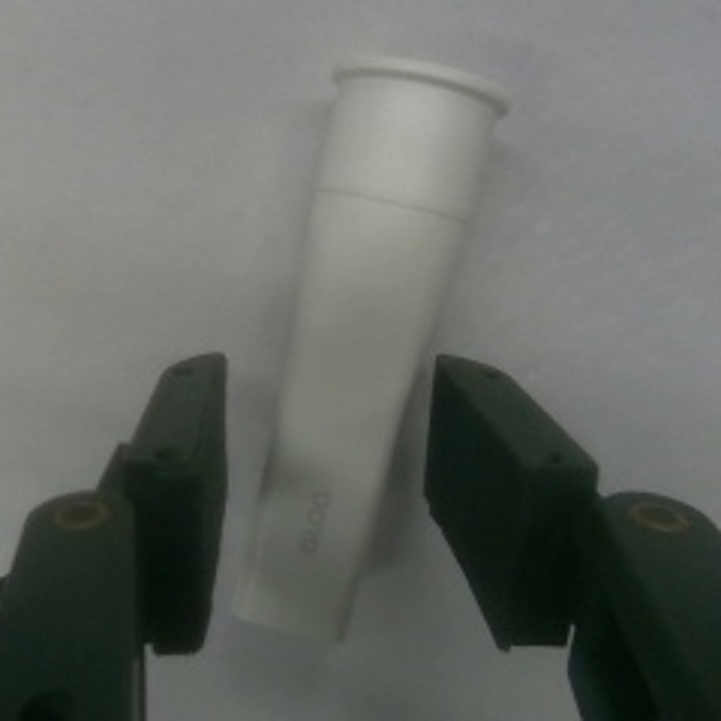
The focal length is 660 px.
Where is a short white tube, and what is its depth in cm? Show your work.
Pixel: (395, 226)
Endpoints: (316, 636), (425, 64)
Size in pixels = sqrt((425 - 316)^2 + (636 - 64)^2) = 582 px
Actual size: about 8.8 cm
Depth = focal length * actual size / size in pixels = 660 * 8.8 / 582 = 10.0 cm
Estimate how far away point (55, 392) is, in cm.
12.7
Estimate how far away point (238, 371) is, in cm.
12.3
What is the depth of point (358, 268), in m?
0.097
